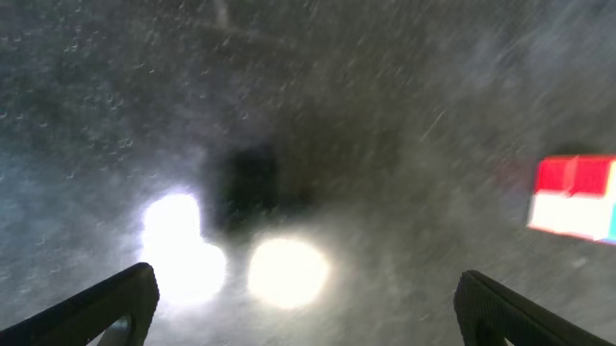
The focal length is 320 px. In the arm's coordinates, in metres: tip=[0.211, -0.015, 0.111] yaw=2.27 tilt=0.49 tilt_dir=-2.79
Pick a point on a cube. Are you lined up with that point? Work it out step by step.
Cube: pixel (576, 197)
Spot straight below the gripper: (279, 216)
Error right in the image ≈ 0.197 m
Error up in the image ≈ 0.016 m
Image right, in the arm's axes = (cos(yaw), sin(yaw)) = (cos(2.27), sin(2.27)) = (-0.644, 0.765)
Image up, in the arm's axes = (-sin(yaw), cos(yaw)) = (-0.765, -0.644)
Move = error right × image right + error up × image up = 0.197 × (-0.644, 0.765) + 0.016 × (-0.765, -0.644) = (-0.139, 0.140) m
New position = tip + move = (0.211, -0.015) + (-0.139, 0.140) = (0.072, 0.125) m
Length of the move = √((-0.139)² + 0.140²) = 0.197 m
Lined up (within 0.02 m)? 0.197 ≥ 0.02, so no
